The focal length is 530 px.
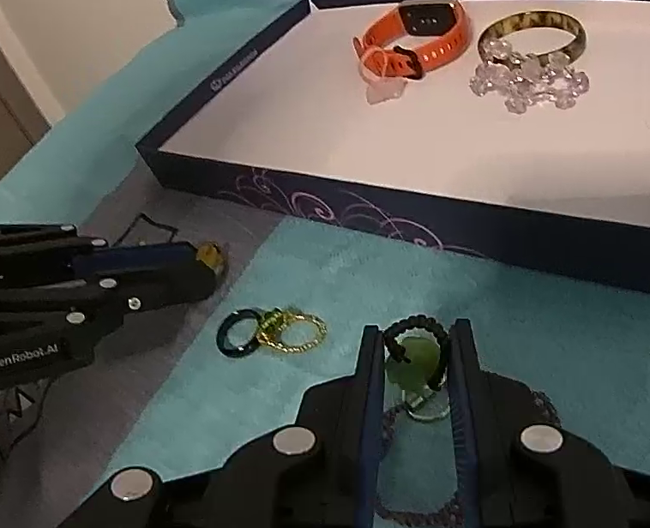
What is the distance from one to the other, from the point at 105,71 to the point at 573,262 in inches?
41.19

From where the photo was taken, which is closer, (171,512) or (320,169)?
(171,512)

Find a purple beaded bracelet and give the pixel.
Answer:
(420,519)

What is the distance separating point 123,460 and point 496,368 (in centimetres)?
14.9

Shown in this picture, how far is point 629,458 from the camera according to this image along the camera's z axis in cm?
11.9

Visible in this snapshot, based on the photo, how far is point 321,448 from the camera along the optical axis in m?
0.08

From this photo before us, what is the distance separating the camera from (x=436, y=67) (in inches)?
10.89

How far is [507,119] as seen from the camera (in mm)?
227

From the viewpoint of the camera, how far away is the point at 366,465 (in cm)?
8.1

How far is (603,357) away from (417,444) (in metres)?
0.06

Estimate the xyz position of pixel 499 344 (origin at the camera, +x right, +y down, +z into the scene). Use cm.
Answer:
(5.5, 2.7, 16.1)

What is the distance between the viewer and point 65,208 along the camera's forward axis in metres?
0.36

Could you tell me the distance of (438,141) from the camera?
23.8 cm

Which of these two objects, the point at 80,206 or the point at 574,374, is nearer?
the point at 574,374

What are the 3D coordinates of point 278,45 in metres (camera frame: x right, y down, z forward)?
(-0.038, -0.157, 0.359)

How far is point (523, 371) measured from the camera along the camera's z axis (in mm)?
152

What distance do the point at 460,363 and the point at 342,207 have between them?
0.12 m

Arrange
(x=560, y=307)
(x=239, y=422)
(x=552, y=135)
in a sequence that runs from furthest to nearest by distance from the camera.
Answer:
(x=552, y=135) > (x=239, y=422) > (x=560, y=307)
